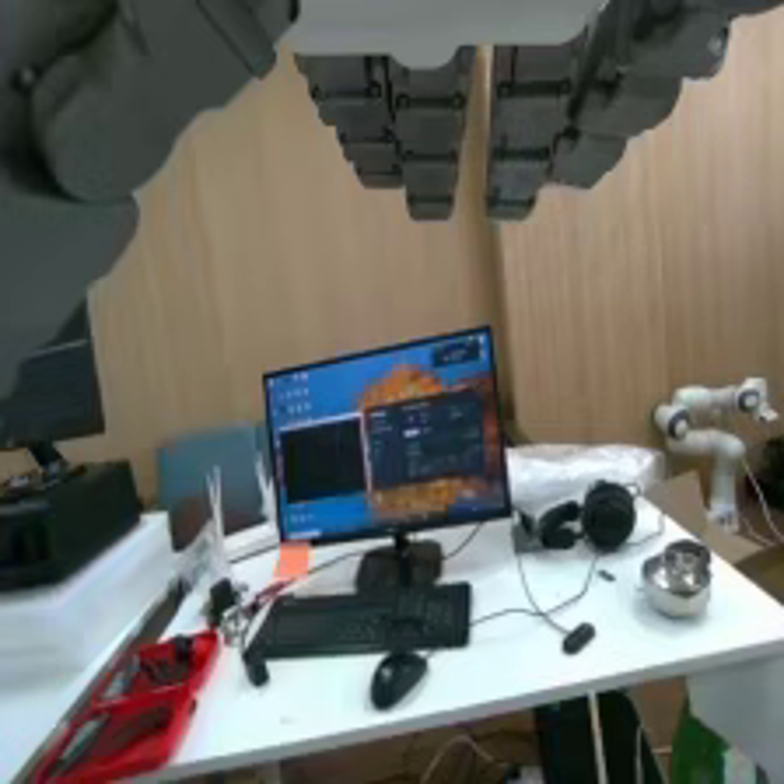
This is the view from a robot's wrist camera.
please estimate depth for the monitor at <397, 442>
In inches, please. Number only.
43.6
